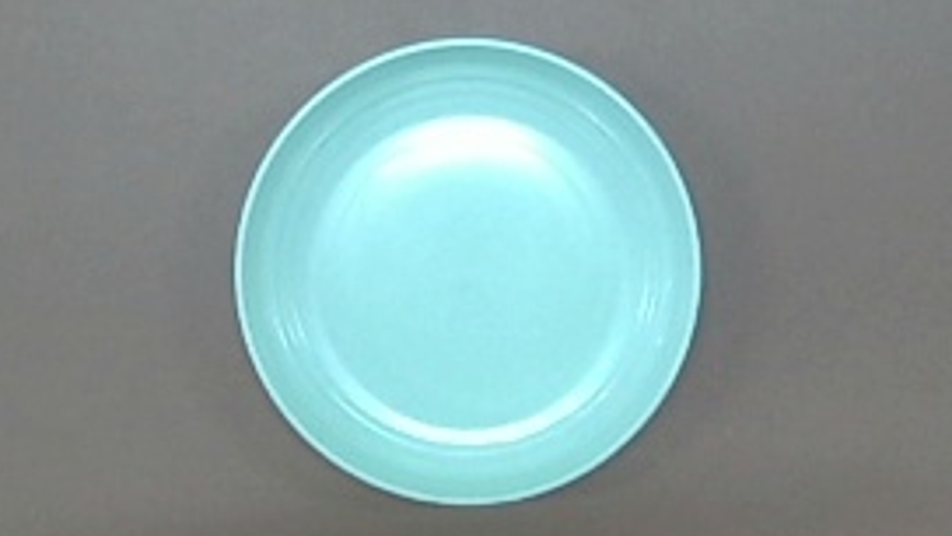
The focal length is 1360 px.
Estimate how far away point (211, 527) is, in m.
0.616
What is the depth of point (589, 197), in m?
0.590
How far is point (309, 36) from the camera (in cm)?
58.7
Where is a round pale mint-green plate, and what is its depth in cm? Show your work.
Location: (470, 239)
Edge pixels: (236, 271), (698, 271)
Span in pixels = 698 - 236 = 462 px
True span ≈ 19.6 cm
Depth = focal length · true span / span in pixels = 1360 · 19.6 / 462 = 57.7 cm
